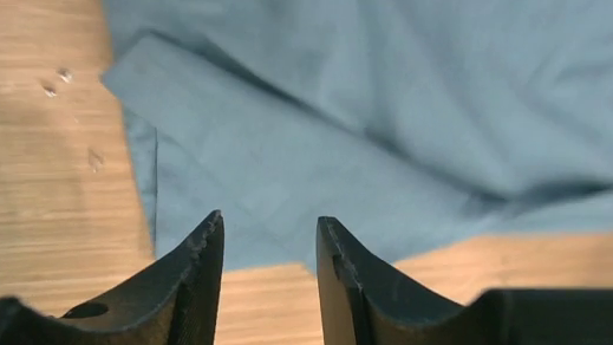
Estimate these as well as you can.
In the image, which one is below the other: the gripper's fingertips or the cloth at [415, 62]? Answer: the gripper's fingertips
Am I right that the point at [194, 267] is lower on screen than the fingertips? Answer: yes
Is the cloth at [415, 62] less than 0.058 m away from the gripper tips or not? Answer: no
